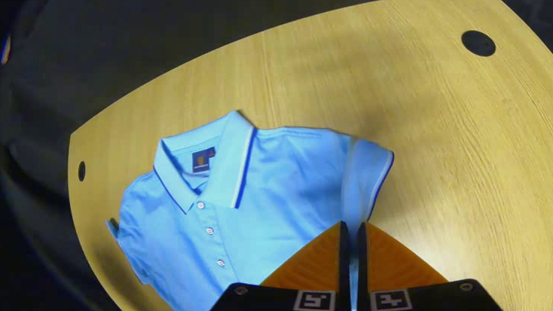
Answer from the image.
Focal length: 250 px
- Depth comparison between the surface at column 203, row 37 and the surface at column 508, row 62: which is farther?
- the surface at column 203, row 37
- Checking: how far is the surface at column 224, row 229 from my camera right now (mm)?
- 263 mm
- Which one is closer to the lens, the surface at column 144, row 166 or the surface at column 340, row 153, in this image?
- the surface at column 340, row 153
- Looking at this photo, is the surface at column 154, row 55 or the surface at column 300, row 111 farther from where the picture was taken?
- the surface at column 154, row 55
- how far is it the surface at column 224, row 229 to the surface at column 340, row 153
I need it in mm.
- 164 mm
